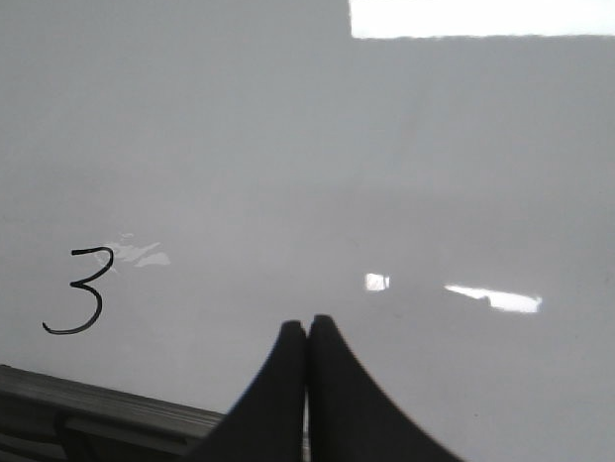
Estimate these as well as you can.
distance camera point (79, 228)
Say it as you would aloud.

thirty-seven centimetres

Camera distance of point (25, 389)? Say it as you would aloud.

thirty-eight centimetres

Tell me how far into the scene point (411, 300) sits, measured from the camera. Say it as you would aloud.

thirty-one centimetres

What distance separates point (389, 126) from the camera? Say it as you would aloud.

thirty-one centimetres

